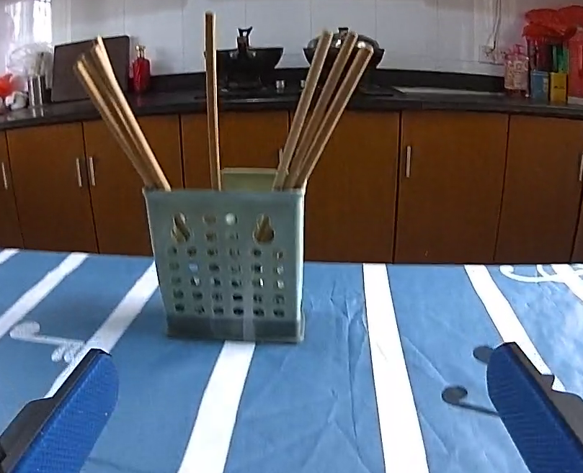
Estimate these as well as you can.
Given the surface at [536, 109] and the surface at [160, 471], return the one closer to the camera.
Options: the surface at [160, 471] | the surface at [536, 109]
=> the surface at [160, 471]
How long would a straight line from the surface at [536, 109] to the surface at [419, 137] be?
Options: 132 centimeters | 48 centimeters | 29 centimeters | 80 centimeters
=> 48 centimeters
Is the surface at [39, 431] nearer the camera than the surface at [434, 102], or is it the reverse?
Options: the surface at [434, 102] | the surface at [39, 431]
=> the surface at [39, 431]
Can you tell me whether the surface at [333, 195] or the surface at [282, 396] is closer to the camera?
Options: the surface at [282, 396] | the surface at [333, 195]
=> the surface at [282, 396]
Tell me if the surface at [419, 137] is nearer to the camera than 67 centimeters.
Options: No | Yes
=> No
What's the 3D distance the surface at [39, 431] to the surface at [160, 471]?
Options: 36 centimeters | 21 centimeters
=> 21 centimeters
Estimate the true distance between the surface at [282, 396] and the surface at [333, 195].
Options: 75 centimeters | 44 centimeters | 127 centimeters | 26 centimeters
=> 127 centimeters
